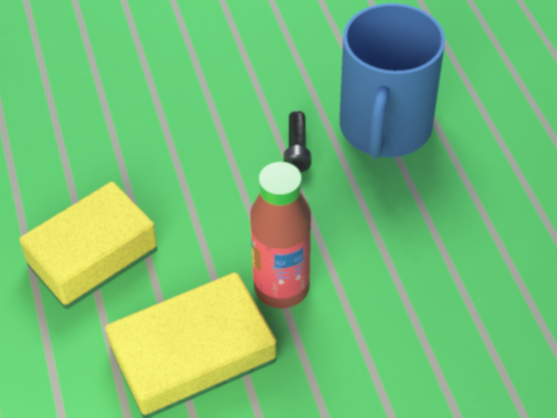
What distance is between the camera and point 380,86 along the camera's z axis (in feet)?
3.06

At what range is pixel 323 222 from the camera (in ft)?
3.13

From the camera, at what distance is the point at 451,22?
1.11 meters

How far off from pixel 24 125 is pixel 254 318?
31.7 cm

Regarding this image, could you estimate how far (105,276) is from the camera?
2.986 ft

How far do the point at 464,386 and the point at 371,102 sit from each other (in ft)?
0.83

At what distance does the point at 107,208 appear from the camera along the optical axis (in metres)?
0.92

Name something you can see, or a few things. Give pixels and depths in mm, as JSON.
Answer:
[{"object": "bottle", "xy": [281, 237], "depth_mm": 828}, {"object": "mug", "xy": [389, 91], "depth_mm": 935}, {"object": "sponge", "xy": [191, 344], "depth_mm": 846}]

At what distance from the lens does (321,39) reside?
1095mm

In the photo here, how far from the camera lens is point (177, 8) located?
112.5cm

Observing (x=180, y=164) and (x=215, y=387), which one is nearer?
(x=215, y=387)

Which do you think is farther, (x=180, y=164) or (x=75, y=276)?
(x=180, y=164)

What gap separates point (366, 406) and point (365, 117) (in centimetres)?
25.9

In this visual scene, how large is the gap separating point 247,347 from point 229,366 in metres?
0.02

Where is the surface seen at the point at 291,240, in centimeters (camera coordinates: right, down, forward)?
(1.0, 2.3, 83.2)

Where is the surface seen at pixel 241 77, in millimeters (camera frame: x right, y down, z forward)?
(-35, -125, 1064)

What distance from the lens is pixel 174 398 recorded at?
83.8 cm

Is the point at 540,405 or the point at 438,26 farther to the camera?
the point at 438,26
